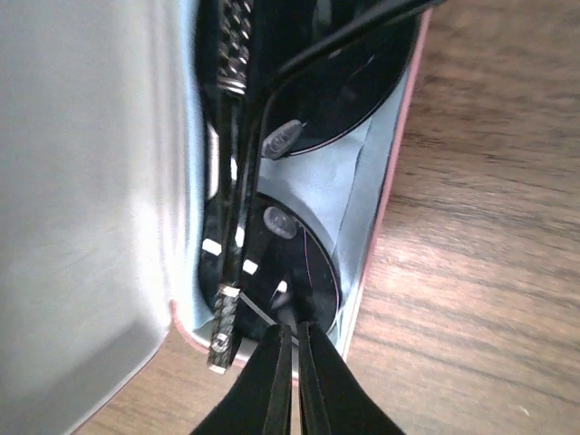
1. Locate the open salmon-pink case and estimate the distance from the camera (metres). Return JSON.
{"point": [388, 176], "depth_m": 0.102}
2. Compute the depth of the spot at (381, 270) in camera coordinates. Answer in metres. Return JSON.
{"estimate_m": 0.123}
3. Locate the sunglasses and estimate the distance from the camera (metres). Return JSON.
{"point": [313, 109], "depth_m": 0.096}
4. depth from camera for the spot at (570, 223)
Answer in metres. Return JSON.
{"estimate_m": 0.100}
